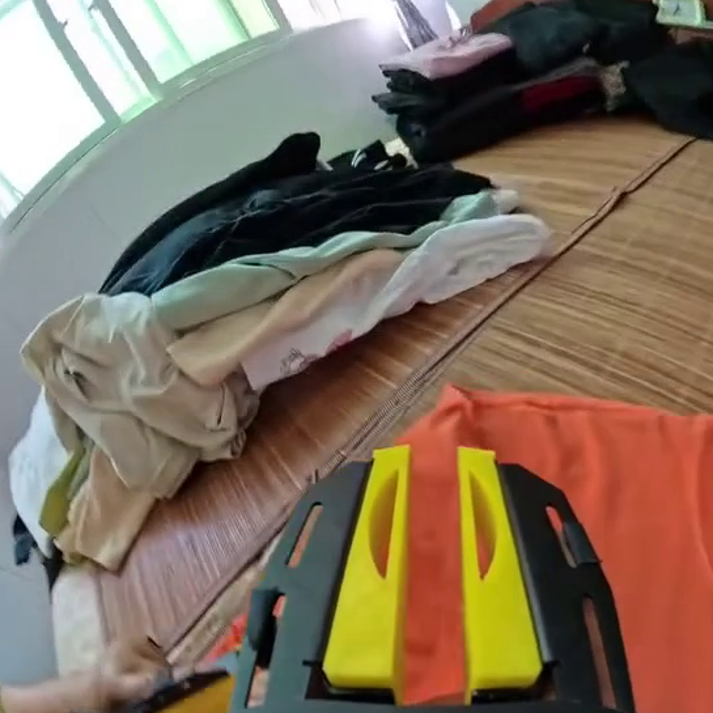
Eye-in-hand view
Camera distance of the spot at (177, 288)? 41.5 centimetres
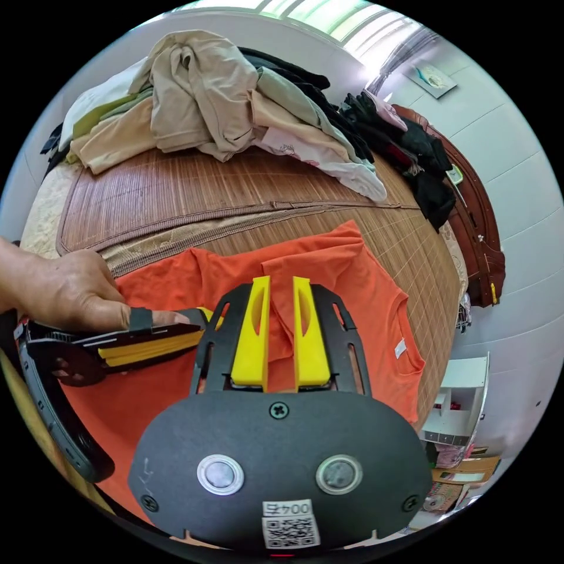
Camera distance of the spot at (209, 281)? 18.2 centimetres
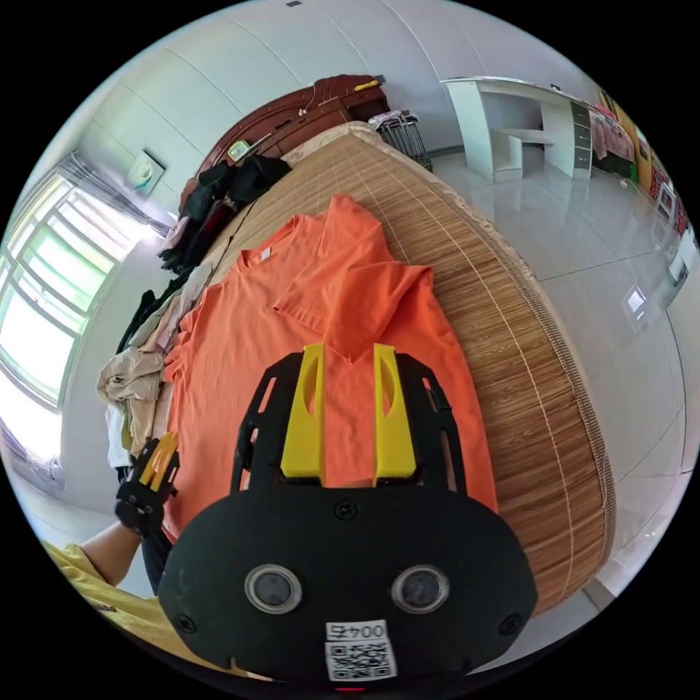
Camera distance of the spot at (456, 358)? 17.4 centimetres
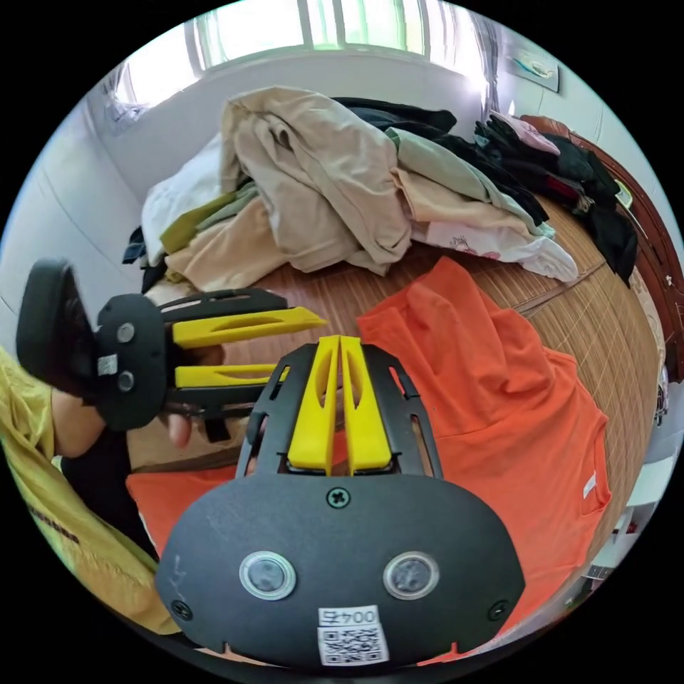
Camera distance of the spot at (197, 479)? 16.6 centimetres
